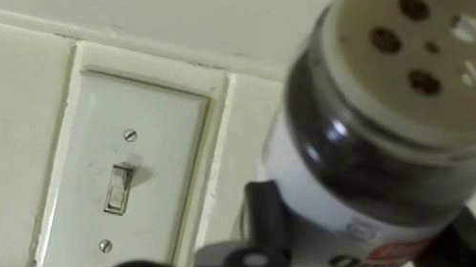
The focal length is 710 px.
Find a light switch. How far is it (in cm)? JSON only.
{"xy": [134, 121], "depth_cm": 35.1}
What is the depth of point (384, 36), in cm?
12.5
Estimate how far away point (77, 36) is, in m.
0.35
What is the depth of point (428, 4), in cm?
12.7
